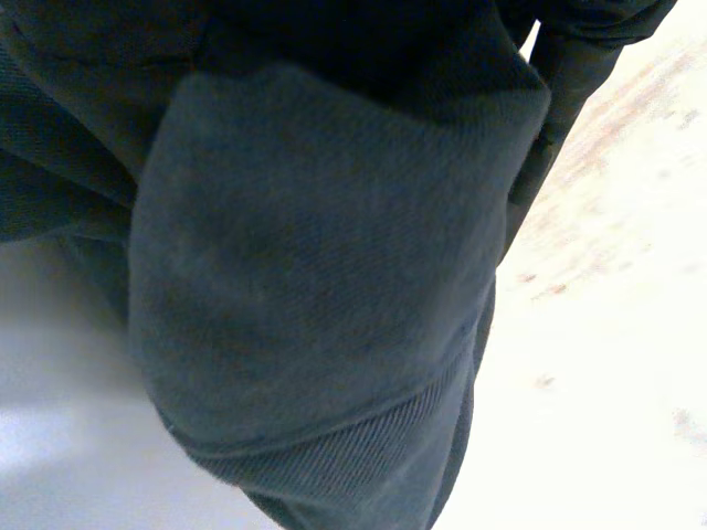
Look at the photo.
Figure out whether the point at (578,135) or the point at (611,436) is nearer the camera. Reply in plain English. Closer: the point at (611,436)
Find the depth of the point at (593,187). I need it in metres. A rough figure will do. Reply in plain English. I'd say 0.57 metres.
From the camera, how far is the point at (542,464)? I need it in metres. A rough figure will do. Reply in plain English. Close to 0.54 metres.
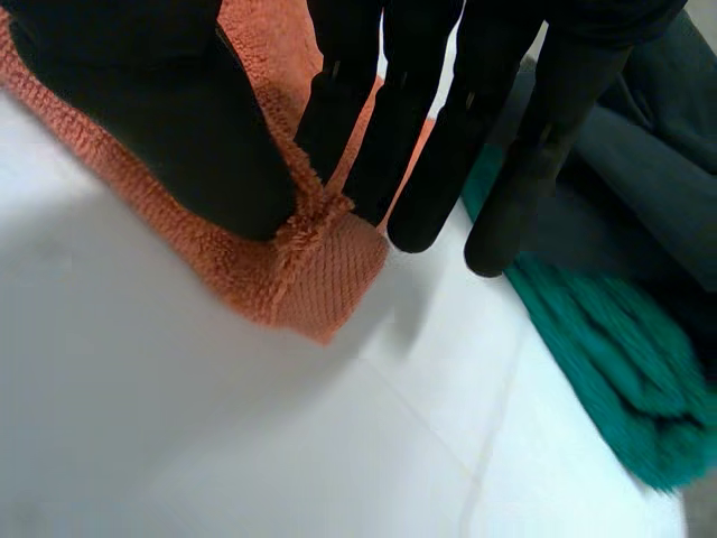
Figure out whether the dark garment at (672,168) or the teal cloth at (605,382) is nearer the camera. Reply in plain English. Closer: the dark garment
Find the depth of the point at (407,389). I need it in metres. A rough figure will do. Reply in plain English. I'd say 0.15 metres.
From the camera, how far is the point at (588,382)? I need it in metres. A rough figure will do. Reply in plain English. Close to 0.22 metres.
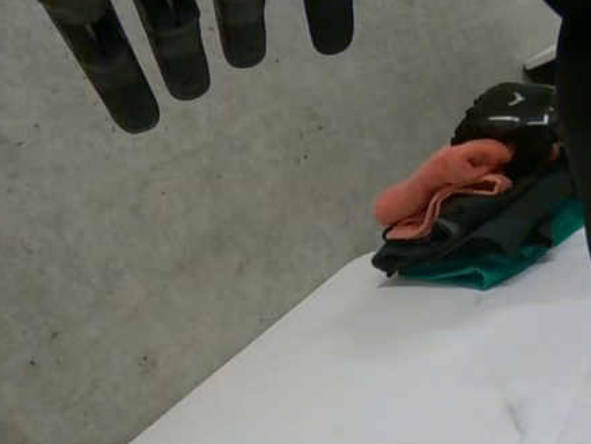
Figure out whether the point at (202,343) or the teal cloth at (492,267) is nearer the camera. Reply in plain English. Closer: the teal cloth at (492,267)
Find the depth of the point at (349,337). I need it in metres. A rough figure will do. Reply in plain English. I'd say 0.64 metres.
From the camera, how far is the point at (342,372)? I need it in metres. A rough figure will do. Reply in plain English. Close to 0.56 metres.
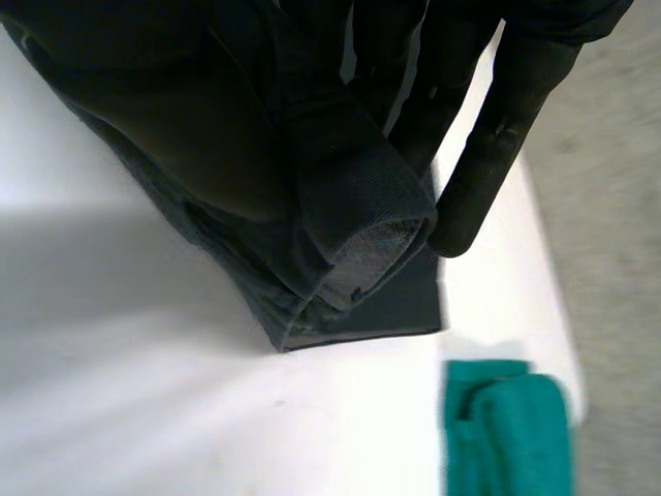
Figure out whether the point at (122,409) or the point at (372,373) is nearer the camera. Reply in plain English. Closer: the point at (122,409)
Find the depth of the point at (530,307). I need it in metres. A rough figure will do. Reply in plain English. I'd say 0.60 metres.
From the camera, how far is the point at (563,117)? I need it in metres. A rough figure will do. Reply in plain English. Close to 0.66 metres.
